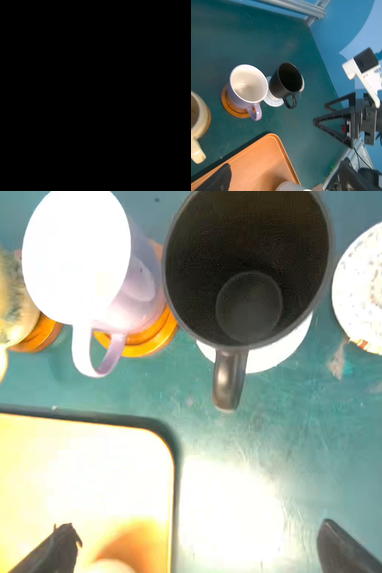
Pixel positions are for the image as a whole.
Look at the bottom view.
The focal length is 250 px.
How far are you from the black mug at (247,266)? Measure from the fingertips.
~19.4 centimetres.

